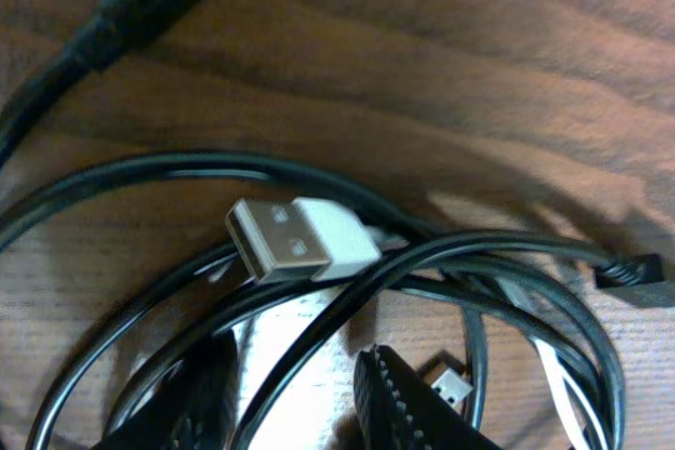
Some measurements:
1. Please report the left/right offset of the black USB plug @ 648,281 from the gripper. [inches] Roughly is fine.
right 3
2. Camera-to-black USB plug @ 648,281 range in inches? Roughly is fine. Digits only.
4
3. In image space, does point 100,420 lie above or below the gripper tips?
below
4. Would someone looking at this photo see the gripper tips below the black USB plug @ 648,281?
yes
